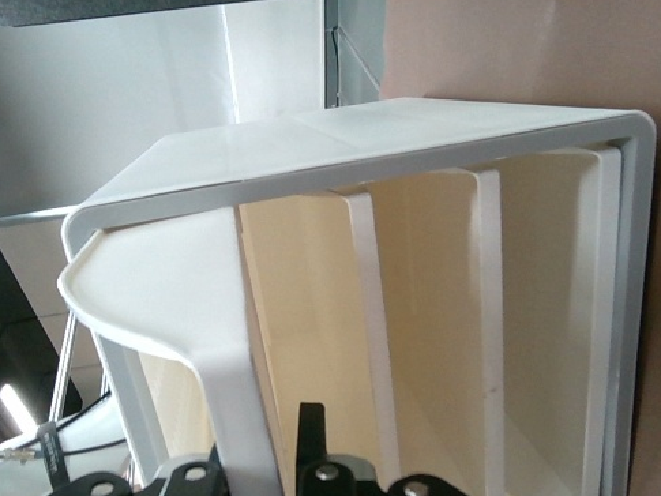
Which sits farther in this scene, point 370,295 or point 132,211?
point 370,295

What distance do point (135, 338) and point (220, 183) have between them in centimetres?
11.6

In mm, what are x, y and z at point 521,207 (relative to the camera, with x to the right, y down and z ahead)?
(125, -27, 353)

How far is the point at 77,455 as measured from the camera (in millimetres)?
494

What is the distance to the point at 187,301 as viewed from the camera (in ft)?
0.492

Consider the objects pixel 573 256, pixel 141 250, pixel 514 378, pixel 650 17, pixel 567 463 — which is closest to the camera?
pixel 141 250

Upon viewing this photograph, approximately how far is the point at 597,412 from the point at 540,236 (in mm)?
114

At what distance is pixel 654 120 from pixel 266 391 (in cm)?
25.8

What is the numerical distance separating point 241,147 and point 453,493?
0.269 m

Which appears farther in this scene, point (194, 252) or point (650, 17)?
point (650, 17)

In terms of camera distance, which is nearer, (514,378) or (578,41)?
(578,41)

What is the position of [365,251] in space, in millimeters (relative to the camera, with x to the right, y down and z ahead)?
(18, 2, 268)

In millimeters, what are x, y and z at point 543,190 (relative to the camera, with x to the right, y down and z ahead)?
(131, -36, 332)

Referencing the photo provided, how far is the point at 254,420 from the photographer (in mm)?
123

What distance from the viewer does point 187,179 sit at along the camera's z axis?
259 millimetres

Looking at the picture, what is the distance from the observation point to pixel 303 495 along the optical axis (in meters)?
0.108

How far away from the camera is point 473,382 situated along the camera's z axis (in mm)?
329

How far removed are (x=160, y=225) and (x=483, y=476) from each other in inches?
10.01

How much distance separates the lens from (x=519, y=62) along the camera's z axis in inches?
15.52

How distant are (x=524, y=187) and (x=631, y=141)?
79mm

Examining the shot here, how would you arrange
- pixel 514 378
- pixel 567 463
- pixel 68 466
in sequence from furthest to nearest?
pixel 68 466 > pixel 514 378 > pixel 567 463

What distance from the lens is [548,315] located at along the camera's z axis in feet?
1.185

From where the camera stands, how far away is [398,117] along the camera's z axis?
1.271ft
